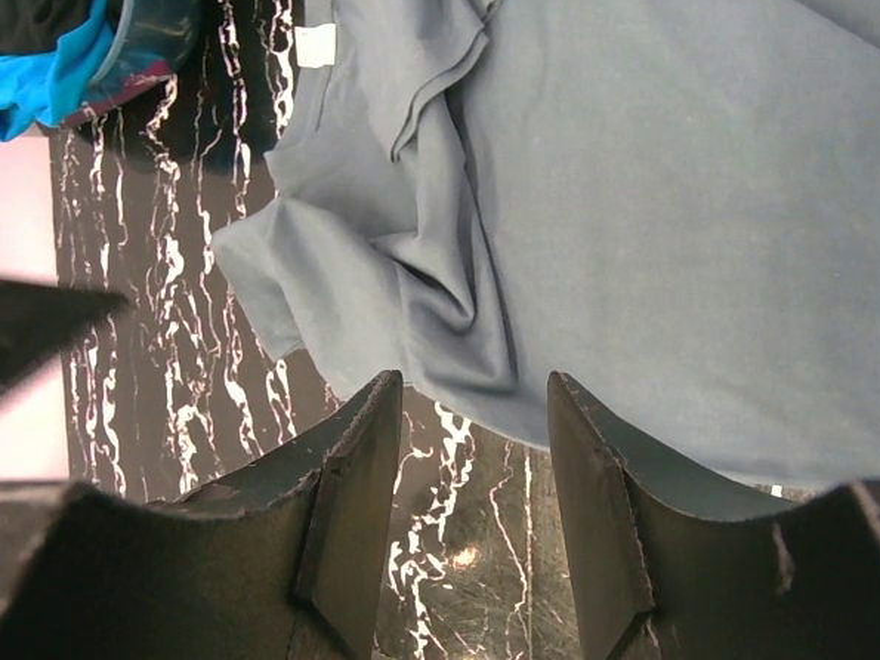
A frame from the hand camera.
**The small white label sideways from the fingers: how far? Tell me briefly.**
From here, 11.4 cm left.

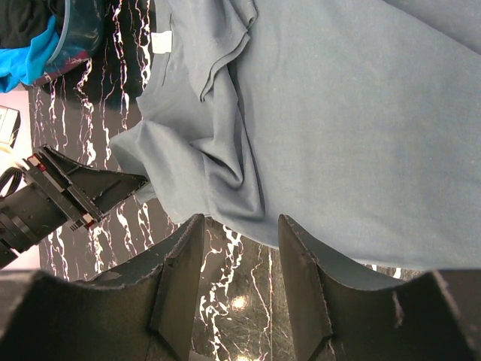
**The small white label sideways from the fingers: how far? Tell me briefly.**
From here, 11.0 cm left.

